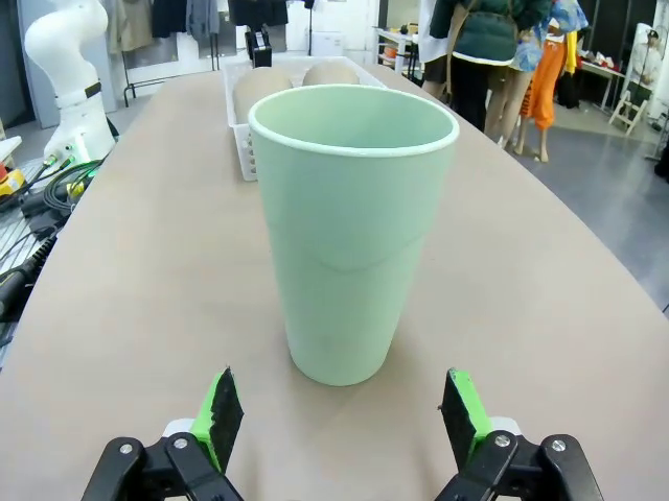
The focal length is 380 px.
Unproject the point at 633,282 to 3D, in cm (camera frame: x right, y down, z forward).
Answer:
(31.2, 1.9, 31.1)

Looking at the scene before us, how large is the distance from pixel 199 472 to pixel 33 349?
25.6 centimetres

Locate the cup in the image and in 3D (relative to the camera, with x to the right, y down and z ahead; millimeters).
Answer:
[351, 229], at (6, -13, 141)

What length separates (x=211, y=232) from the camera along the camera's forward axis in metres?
0.347

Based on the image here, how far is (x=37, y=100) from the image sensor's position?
2.802 metres

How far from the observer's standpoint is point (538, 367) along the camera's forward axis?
24.2 centimetres

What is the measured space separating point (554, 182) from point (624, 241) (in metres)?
0.686

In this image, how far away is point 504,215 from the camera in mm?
387

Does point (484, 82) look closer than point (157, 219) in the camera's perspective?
No

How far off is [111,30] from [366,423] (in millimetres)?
3950

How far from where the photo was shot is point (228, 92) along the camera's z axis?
459 mm

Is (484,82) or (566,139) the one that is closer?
(484,82)

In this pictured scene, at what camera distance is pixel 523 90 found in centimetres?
187.5

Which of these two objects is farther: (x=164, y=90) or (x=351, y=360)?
(x=164, y=90)

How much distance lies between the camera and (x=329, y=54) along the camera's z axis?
11.388 feet

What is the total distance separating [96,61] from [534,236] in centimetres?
395.9

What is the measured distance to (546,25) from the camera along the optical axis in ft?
5.143

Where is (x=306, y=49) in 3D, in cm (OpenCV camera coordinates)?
(-29.6, -220.4, 347.4)
